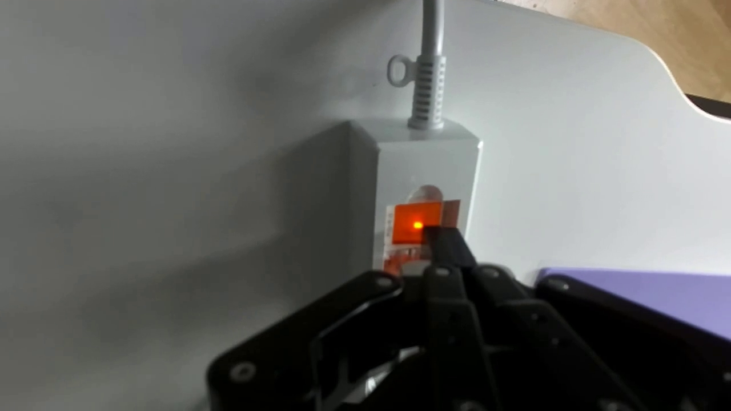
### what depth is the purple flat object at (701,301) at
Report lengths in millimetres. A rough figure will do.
335

